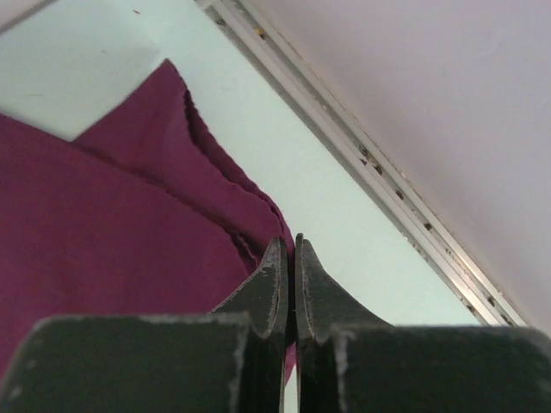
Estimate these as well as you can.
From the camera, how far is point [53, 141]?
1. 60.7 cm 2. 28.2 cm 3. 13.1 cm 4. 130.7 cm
2

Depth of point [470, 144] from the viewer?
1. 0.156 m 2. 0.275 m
2

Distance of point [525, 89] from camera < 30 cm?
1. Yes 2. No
1

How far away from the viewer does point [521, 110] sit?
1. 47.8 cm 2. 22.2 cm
2

